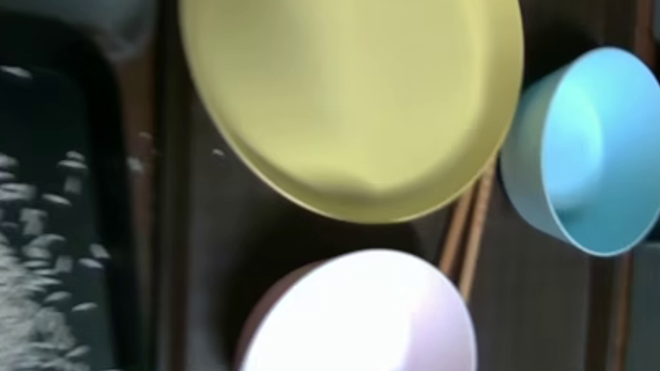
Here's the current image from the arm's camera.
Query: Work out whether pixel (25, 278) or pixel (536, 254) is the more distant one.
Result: pixel (536, 254)
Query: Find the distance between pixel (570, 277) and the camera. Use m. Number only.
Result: 0.347
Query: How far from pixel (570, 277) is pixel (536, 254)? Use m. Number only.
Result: 0.038
